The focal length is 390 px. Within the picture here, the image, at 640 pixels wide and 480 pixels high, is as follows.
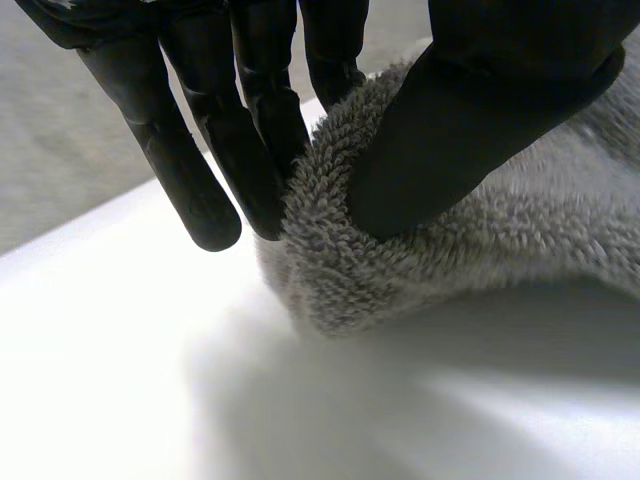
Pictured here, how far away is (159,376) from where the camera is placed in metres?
0.35

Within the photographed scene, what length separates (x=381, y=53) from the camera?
3.105 feet

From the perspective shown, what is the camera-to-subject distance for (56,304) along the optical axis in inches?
17.58

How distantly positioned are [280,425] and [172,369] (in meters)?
0.12

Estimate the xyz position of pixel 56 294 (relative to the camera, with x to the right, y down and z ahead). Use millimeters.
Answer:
(-313, 61, 461)

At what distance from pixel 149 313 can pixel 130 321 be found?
20 millimetres

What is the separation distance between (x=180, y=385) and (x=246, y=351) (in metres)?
0.06

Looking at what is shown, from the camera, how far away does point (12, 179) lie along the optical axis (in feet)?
1.78

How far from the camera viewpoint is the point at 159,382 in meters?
0.34

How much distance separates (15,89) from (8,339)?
341 mm

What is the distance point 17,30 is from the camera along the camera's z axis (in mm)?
517

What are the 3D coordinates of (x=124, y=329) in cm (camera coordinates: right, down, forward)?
(-20.1, 8.8, 39.8)

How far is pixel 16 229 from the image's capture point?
1.818ft

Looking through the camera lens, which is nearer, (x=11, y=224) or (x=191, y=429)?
(x=191, y=429)

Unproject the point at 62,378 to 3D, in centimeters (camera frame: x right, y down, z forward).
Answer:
(-24.2, 12.7, 36.5)

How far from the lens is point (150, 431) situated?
31.1 cm

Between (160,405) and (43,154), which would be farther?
(43,154)

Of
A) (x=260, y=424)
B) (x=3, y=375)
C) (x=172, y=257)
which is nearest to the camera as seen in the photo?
(x=260, y=424)

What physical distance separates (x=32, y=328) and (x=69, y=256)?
0.397ft

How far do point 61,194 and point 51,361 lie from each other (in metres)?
0.30

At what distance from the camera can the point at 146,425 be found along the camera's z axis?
315mm

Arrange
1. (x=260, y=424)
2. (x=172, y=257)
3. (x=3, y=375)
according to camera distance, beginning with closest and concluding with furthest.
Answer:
(x=260, y=424) → (x=3, y=375) → (x=172, y=257)
